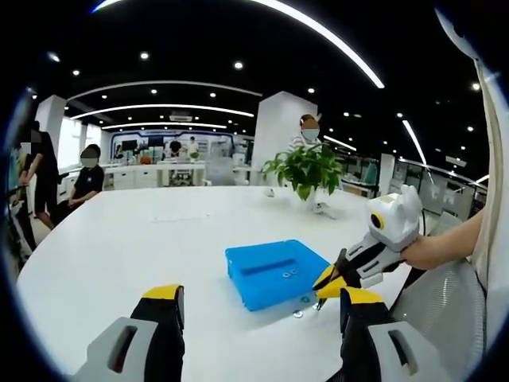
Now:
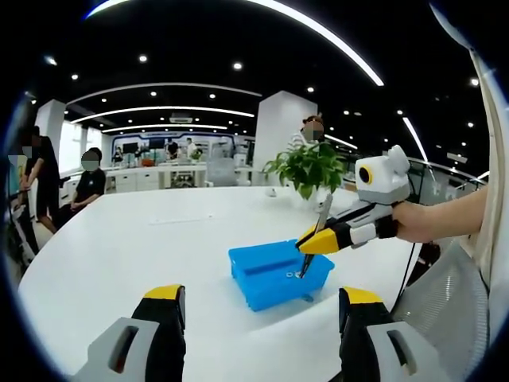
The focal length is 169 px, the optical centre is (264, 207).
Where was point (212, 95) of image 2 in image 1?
[213, 94]
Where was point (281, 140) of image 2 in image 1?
[281, 140]
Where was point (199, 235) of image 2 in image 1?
[197, 233]
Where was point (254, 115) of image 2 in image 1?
[254, 115]
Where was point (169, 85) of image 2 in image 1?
[170, 83]
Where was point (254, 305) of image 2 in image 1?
[250, 306]
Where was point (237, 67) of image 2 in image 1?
[238, 66]
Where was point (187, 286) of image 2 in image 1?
[185, 286]
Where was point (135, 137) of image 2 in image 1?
[134, 134]
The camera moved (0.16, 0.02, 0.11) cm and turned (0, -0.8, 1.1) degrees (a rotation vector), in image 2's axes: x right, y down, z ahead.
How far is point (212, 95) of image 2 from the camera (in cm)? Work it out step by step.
Match in image 1: (213, 94)
Lens distortion: too large to triangulate
Estimated depth ≈ 347.2 cm
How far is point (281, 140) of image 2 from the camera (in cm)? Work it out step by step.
Match in image 1: (281, 140)
Lens distortion: small
With the camera's turn undone = (281, 140) rotated by (0, 0.8, -1.1) degrees = (282, 140)
Parallax in x = 282 - 281 = 1 px, too small to triangulate
Estimated depth ≈ 292.6 cm
